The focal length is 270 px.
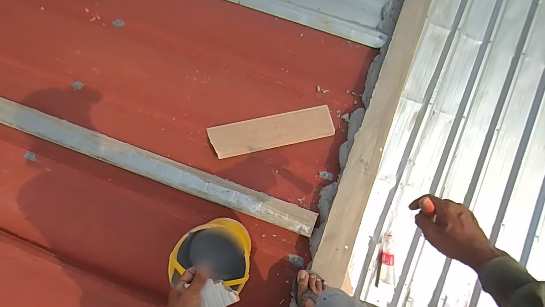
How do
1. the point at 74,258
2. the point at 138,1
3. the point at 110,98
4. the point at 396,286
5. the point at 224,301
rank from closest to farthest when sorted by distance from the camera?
1. the point at 224,301
2. the point at 74,258
3. the point at 110,98
4. the point at 138,1
5. the point at 396,286

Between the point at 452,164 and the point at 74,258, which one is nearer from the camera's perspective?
the point at 74,258

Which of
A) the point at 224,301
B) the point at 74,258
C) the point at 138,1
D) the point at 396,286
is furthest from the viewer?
the point at 396,286

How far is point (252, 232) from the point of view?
82.1 centimetres

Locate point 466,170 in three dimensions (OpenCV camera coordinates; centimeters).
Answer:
(134.2, 11.5, 185.9)

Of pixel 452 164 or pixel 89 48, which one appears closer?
pixel 89 48

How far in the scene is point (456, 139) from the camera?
1.896 metres

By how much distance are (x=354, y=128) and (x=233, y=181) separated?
42.9 cm

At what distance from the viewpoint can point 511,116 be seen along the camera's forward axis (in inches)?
74.89

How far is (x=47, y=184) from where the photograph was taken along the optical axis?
0.853 meters

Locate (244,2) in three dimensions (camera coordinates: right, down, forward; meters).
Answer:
(-0.105, -0.569, 1.013)

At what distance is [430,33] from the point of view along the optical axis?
201.4 centimetres

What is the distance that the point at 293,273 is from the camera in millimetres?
788

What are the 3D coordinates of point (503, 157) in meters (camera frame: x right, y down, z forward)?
(1.622, 0.027, 1.893)

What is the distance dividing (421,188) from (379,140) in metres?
1.279

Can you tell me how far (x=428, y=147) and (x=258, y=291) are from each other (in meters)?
1.647

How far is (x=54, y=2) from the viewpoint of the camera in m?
1.028

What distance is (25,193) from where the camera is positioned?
85.8 cm

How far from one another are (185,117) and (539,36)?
8.476ft

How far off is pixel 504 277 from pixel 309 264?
20.28 inches

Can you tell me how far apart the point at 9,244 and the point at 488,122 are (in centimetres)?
261.0

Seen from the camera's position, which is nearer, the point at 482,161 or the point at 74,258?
the point at 74,258

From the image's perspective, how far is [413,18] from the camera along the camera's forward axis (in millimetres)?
913
